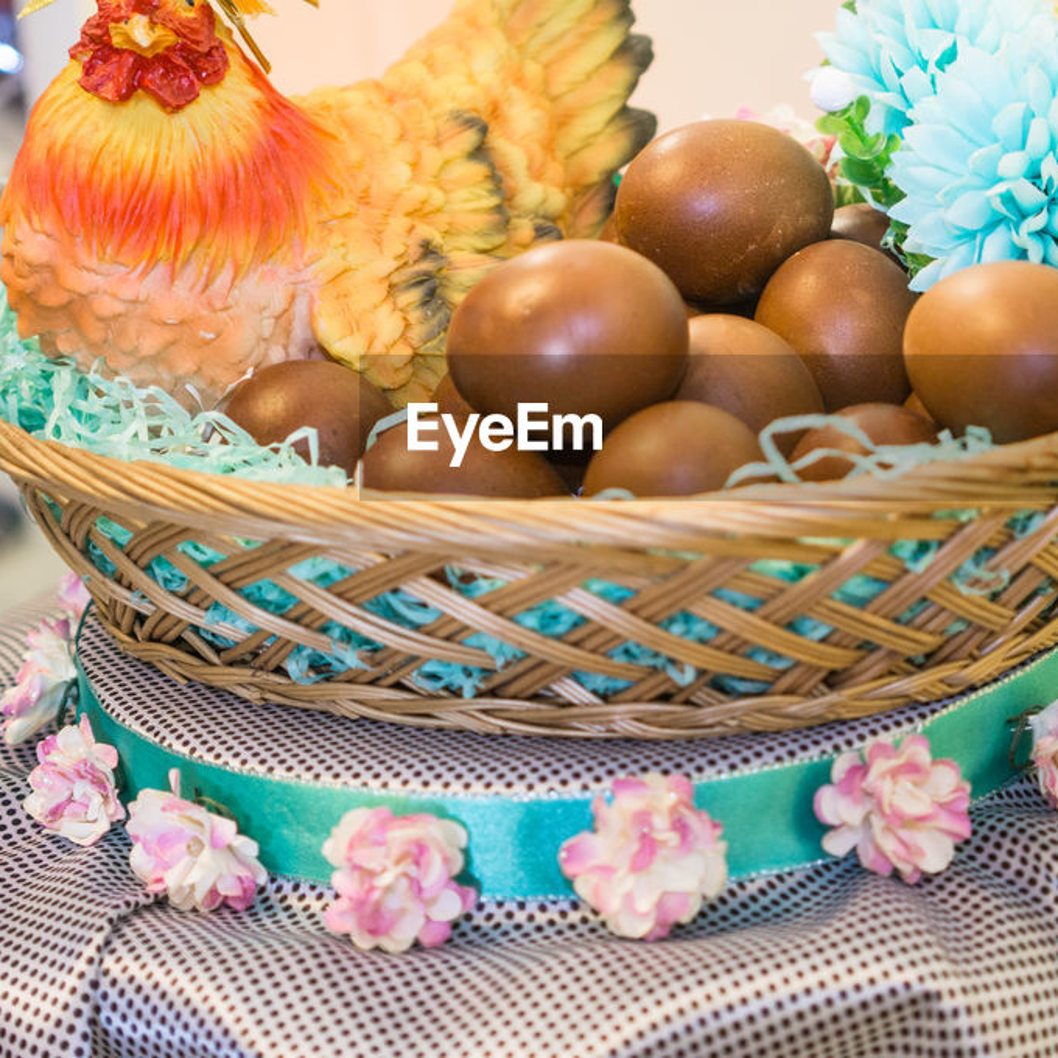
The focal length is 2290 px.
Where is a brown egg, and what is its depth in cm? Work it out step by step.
Location: (570, 332)
Opposite edges: (450, 343), (685, 324)
Apparent span = sqrt((685 - 450)^2 + (343 - 324)^2) = 236 px
True span: about 5.5 cm
Depth = focal length * true span / apparent span = 2290 * 5.5 / 236 = 53.4 cm
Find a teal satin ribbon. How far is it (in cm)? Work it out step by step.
Location: (546, 825)
Opposite edges: (133, 784), (1026, 752)
Apparent span = sqrt((1026 - 133)^2 + (784 - 752)^2) = 894 px
True span: about 20.1 cm
Depth = focal length * true span / apparent span = 2290 * 20.1 / 894 = 51.5 cm
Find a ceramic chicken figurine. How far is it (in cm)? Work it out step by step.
Location: (311, 179)
Opposite edges: (2, 251), (646, 66)
Apparent span = sqrt((646 - 2)^2 + (251 - 66)^2) = 670 px
True span: about 18.4 cm
Depth = focal length * true span / apparent span = 2290 * 18.4 / 670 = 62.9 cm
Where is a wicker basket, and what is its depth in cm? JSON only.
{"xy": [615, 550], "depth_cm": 48.0}
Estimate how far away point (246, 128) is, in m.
0.62
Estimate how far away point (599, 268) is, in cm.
53.3
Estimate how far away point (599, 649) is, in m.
0.49
